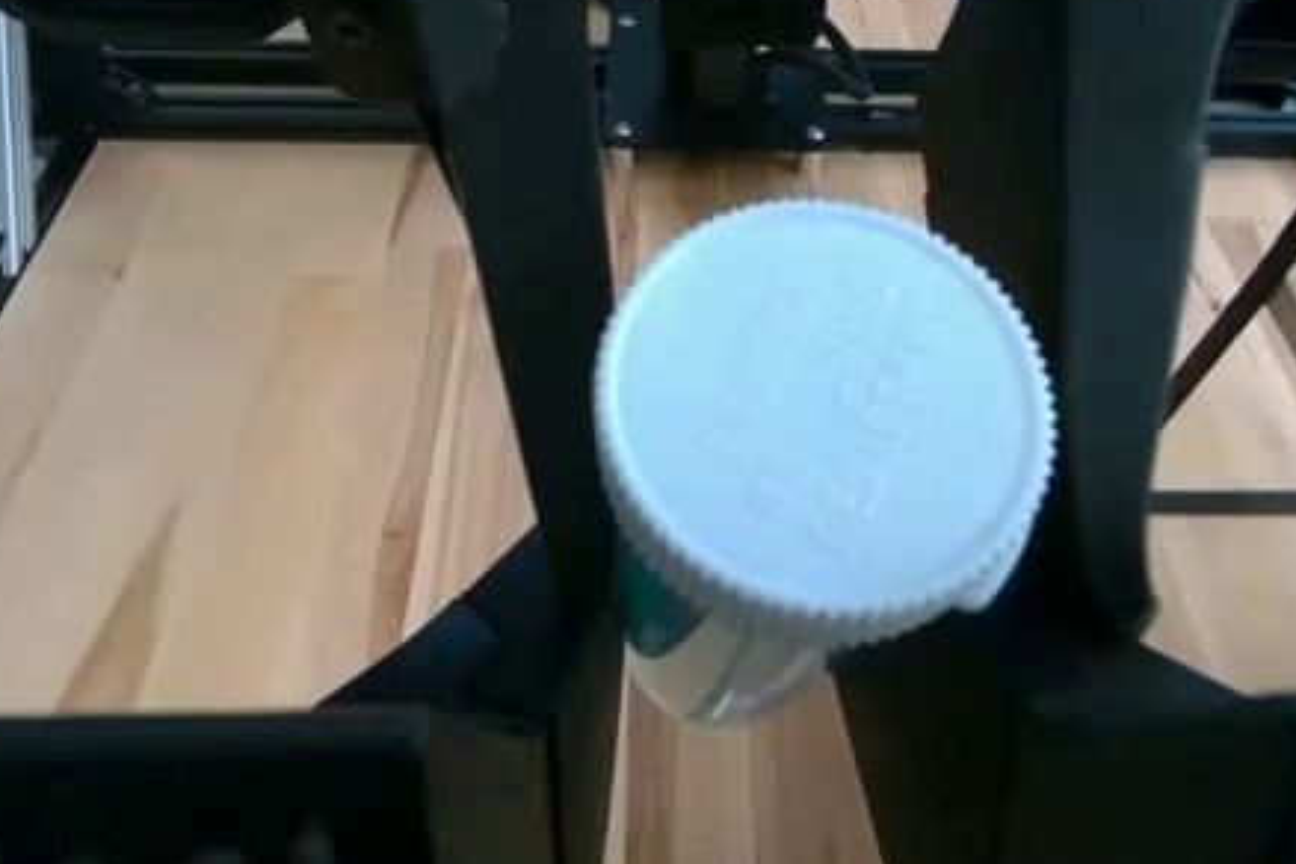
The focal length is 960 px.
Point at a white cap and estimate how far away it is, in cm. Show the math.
Location: (827, 392)
Edges: (599, 424), (1051, 424)
Size in the image = 1051 - 599 = 452 px
Real size: about 2.9 cm
Depth = focal length * real size / size in the image = 960 * 2.9 / 452 = 6.2 cm
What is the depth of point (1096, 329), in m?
0.077
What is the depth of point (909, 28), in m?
0.626
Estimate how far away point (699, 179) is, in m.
0.536
